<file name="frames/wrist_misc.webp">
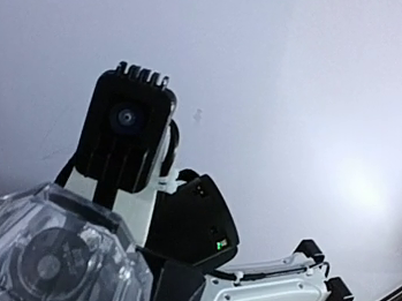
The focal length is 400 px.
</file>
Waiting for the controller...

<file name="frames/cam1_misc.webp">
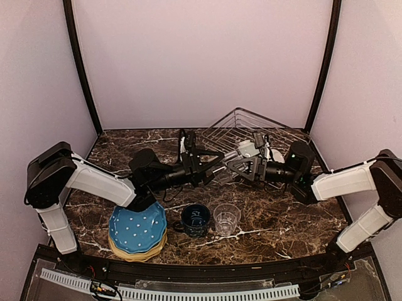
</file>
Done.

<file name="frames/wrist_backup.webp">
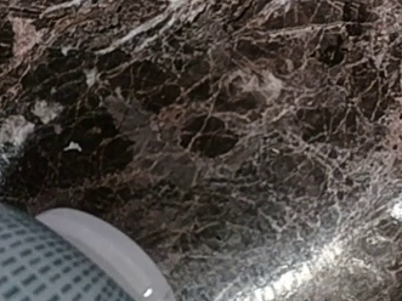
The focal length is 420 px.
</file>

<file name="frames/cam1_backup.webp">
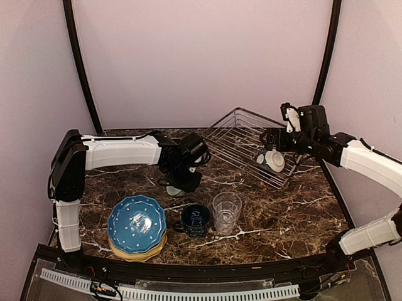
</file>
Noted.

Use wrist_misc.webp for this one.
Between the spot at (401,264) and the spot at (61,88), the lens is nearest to the spot at (61,88).
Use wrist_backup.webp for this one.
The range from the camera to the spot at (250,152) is 14.9cm.
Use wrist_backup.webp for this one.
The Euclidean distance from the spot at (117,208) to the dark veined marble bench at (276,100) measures 6.9cm.
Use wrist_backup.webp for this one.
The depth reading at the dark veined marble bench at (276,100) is 14.8cm.
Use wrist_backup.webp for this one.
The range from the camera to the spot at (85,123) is 14.2cm.
